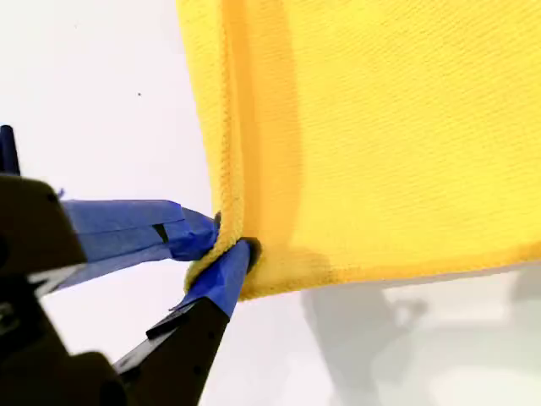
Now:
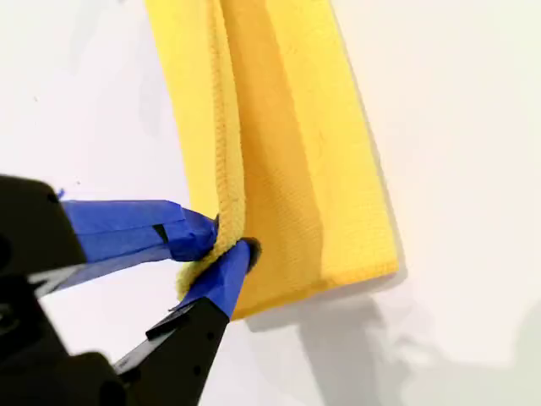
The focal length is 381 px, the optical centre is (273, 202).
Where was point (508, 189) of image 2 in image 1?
out of view
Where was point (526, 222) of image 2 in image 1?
out of view
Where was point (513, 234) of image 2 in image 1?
out of view
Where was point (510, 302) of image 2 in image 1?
out of view
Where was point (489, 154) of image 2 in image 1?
out of view
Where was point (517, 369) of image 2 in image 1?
out of view
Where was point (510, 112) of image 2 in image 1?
out of view
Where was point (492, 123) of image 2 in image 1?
out of view
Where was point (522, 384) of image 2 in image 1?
out of view
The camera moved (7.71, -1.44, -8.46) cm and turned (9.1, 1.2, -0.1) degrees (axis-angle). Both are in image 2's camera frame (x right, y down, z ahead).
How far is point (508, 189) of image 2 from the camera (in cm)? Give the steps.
Match in image 1: out of view, so can't triangulate
Estimated depth: about 15.7 cm
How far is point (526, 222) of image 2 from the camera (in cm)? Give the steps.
Match in image 1: out of view, so can't triangulate
Estimated depth: about 15.3 cm
